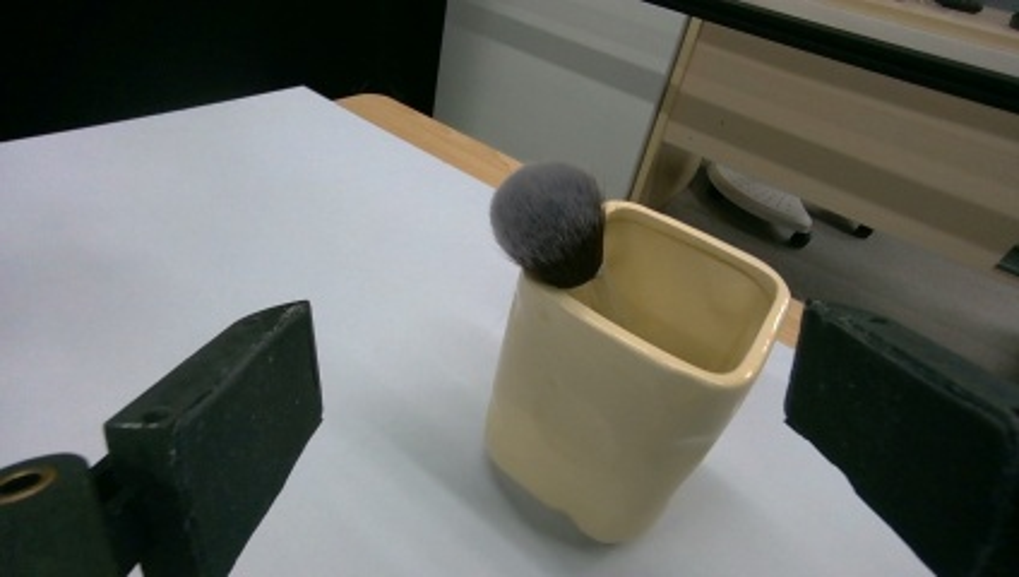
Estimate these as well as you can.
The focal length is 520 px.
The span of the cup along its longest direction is 13 cm.
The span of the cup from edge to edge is 8 cm.
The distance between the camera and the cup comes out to 16 cm.
